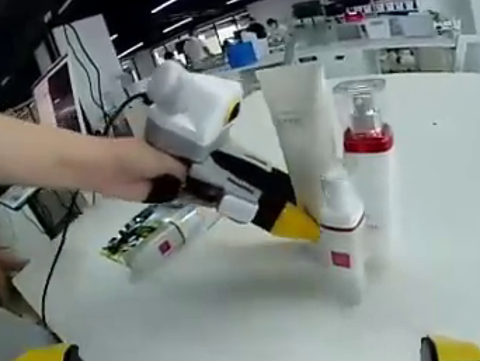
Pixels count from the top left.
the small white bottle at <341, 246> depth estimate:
20.8 cm
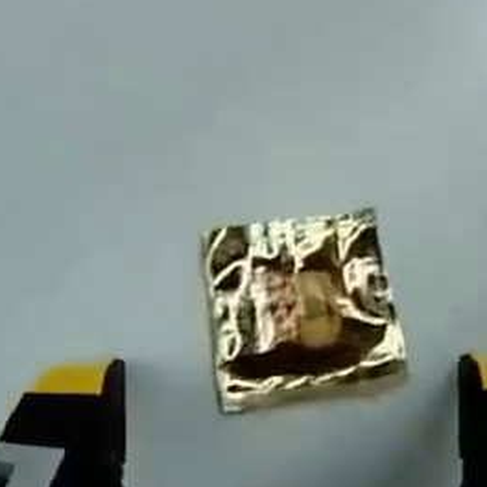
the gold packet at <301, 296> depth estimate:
13.1 cm
